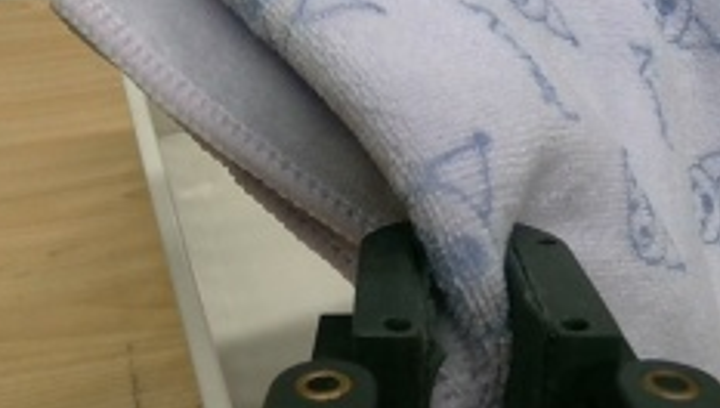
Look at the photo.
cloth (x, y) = 474,276
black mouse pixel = not in view
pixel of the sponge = not found
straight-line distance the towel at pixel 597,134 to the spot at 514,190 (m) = 0.035
